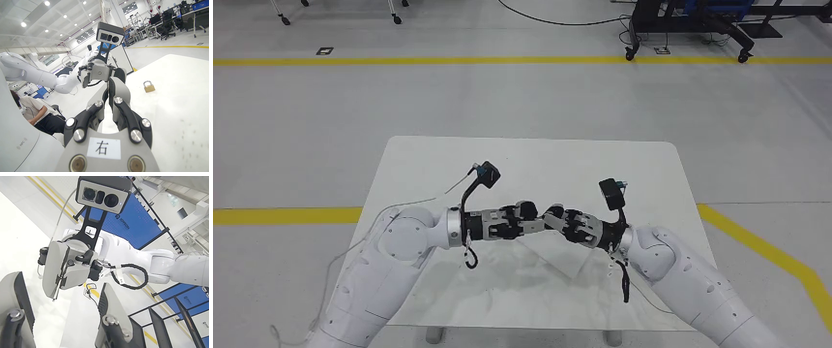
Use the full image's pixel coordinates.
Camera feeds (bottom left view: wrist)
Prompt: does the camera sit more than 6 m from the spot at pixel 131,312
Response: No

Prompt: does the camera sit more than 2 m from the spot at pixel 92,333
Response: No

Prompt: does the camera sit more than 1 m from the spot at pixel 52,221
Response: Yes

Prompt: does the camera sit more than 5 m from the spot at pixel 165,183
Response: Yes

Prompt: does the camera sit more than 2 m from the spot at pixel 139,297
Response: Yes

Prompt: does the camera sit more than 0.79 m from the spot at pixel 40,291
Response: No

